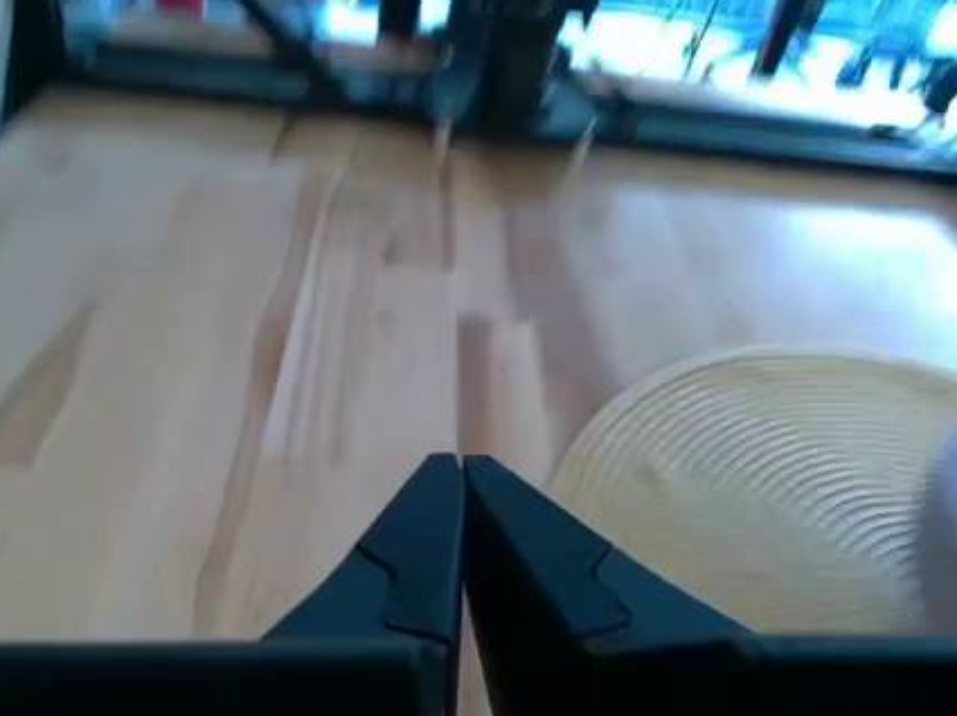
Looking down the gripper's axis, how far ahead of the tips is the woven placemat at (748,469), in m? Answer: 0.208
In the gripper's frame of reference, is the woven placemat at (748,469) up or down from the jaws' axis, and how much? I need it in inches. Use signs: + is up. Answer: -4.5
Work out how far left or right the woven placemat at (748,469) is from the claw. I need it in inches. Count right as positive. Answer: 6.1
